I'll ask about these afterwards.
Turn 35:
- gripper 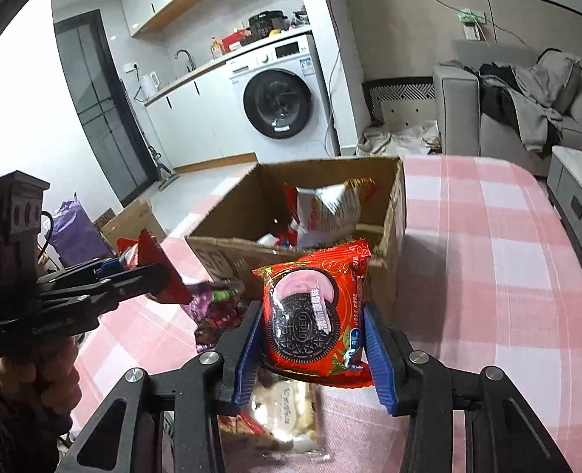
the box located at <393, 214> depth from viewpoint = 23 centimetres.
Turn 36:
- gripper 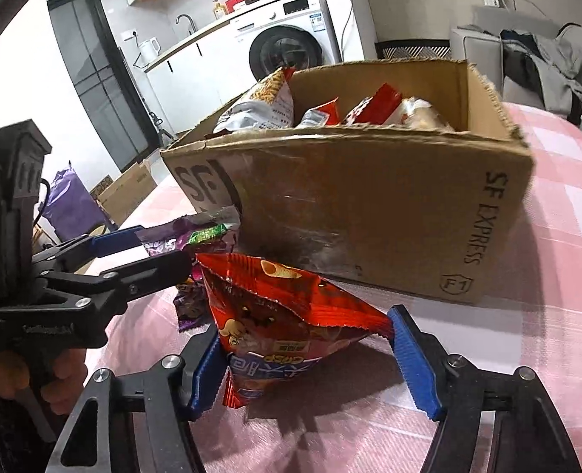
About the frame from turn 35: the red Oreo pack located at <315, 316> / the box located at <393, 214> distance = 16 centimetres.
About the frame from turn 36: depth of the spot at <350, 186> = 11 centimetres.
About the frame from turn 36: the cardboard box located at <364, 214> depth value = 12 centimetres.
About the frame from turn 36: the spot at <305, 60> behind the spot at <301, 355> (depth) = 142 centimetres.
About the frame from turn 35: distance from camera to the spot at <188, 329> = 37 centimetres.
